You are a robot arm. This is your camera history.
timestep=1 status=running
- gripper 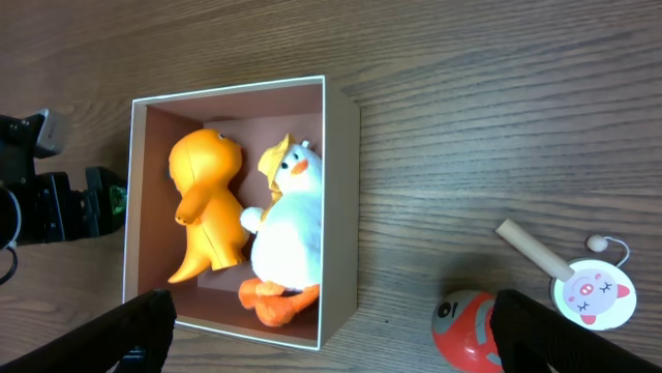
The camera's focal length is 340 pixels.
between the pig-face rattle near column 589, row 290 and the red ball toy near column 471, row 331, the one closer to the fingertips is the red ball toy.
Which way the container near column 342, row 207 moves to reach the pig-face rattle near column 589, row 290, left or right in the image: right.
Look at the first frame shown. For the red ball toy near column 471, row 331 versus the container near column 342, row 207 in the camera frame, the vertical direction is down.
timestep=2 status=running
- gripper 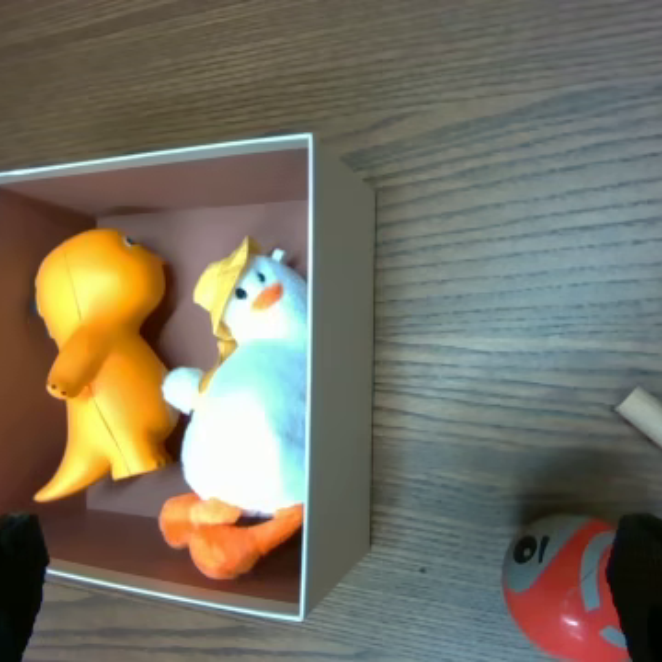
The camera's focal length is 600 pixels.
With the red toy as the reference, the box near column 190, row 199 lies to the left in the picture.
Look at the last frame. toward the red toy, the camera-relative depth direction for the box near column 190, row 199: closer
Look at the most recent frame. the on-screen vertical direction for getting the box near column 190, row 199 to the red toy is down
